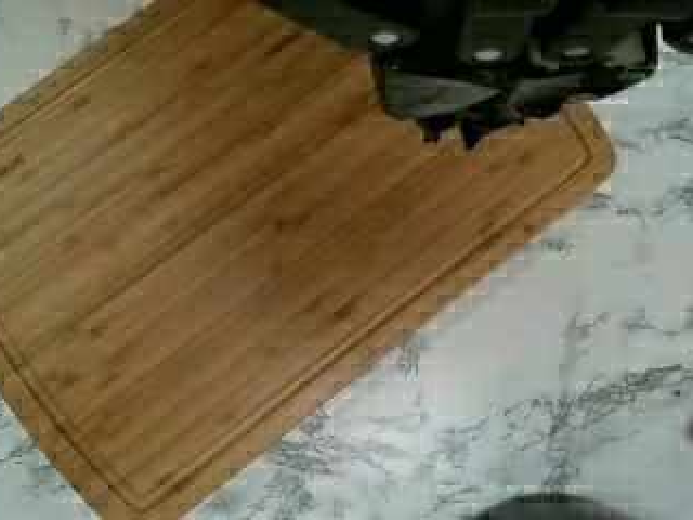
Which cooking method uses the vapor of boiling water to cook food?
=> Steaming
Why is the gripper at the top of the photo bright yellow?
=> The gripper at the top of the photo is not yellow; it is black.
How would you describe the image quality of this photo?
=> The image is of low quality, with blocky compression artifacts and a lack of fine detail.
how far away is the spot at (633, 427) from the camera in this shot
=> 43 centimeters.
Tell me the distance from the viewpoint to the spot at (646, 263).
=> 45 centimeters.
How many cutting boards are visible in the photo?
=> Just one
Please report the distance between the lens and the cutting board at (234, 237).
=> 44 centimeters.
